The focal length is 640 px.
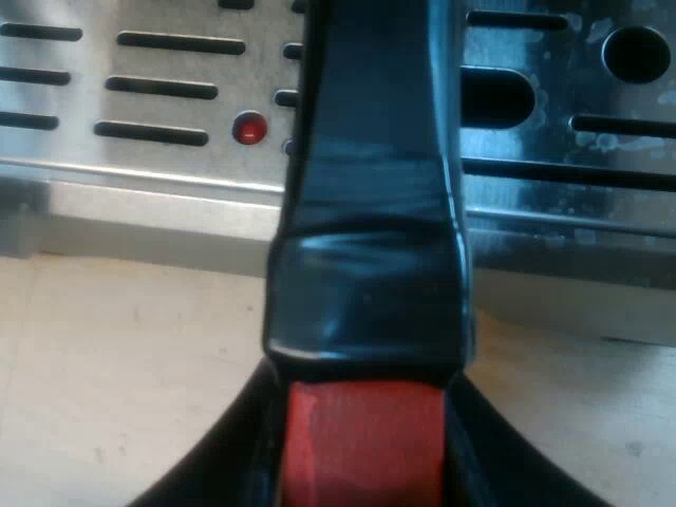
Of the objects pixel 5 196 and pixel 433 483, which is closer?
pixel 433 483

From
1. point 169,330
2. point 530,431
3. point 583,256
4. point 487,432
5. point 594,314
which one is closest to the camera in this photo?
point 487,432

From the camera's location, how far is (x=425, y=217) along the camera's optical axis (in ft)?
0.305

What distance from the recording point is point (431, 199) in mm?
94

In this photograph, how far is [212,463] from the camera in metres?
0.077

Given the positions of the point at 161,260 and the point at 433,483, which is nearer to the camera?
the point at 433,483

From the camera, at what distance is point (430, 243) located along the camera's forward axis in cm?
9.2

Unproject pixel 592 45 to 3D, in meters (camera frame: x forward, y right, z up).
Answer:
(0.195, 0.073, 0.066)

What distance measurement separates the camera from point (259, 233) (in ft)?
0.658

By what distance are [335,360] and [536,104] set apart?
135mm

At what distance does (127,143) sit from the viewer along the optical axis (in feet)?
0.672

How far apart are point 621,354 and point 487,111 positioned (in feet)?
0.327

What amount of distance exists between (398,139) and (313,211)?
17 mm

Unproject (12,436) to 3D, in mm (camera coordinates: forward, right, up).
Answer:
(243, -125, -64)

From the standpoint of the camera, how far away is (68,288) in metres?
0.255

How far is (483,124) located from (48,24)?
0.148 meters

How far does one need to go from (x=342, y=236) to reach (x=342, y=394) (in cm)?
2.2

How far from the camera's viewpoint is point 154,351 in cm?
24.6

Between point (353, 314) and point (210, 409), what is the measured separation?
0.164 meters

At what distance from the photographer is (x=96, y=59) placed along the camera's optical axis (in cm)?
21.3

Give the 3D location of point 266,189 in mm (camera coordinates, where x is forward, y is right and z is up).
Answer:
(197, -25, 23)

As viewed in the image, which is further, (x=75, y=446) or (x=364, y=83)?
(x=75, y=446)

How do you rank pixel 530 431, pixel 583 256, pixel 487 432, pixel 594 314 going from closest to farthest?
pixel 487 432
pixel 583 256
pixel 594 314
pixel 530 431
